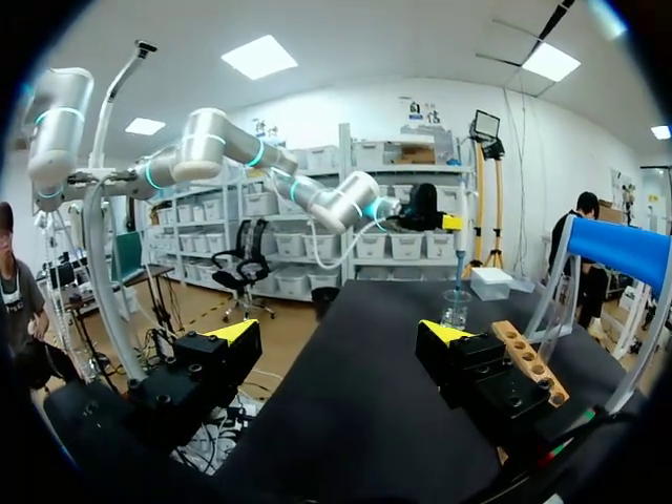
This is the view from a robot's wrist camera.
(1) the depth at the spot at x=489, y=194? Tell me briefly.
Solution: It's roughly 6.6 ft from the lens.
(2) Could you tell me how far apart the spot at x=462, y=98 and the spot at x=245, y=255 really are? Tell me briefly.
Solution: Around 9.9 ft, point to point.
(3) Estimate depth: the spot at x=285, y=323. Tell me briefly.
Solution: Looks like 6.2 ft.
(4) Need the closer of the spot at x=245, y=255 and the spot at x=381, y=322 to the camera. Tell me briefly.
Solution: The spot at x=381, y=322 is closer to the camera.
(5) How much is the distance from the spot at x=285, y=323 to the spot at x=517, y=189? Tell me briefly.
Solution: Approximately 9.5 ft.
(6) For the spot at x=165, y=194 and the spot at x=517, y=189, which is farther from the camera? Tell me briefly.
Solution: The spot at x=165, y=194 is further.
